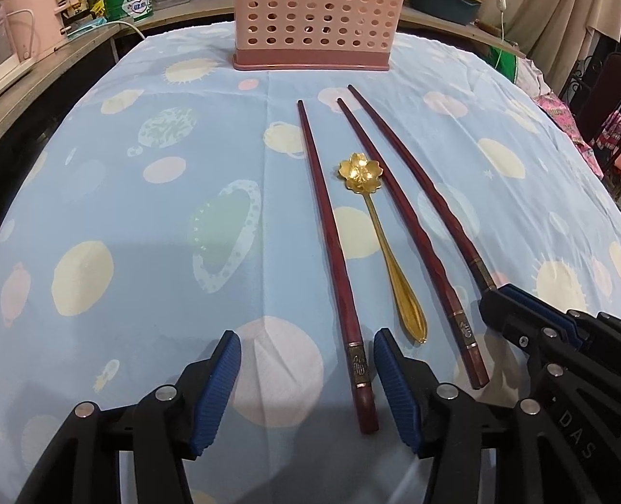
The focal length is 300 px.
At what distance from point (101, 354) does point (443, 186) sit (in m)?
0.225

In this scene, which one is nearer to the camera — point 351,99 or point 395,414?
point 395,414

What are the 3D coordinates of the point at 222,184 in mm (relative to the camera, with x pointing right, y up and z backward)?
(-53, 41, -171)

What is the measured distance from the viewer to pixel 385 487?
9.0 cm

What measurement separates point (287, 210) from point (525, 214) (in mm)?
178

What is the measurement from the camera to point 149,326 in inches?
4.74

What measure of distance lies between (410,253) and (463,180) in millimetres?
88

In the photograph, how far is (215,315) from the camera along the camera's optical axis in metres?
0.127

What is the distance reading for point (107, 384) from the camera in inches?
4.02

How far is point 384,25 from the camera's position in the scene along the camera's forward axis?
254 mm

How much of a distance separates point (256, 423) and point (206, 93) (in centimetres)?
26.3

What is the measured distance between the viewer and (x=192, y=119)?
20.9cm

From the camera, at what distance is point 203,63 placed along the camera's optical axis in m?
0.273

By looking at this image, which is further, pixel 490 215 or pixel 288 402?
pixel 490 215

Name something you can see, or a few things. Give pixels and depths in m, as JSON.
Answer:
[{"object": "pink perforated utensil basket", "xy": [312, 13], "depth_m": 0.226}, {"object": "gold flower-bowl spoon", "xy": [382, 239], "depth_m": 0.158}]

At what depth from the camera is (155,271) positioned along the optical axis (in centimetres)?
13.6

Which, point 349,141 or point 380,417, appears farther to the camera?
point 349,141

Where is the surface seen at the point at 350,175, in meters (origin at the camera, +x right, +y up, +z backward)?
(0.024, 0.046, -0.175)
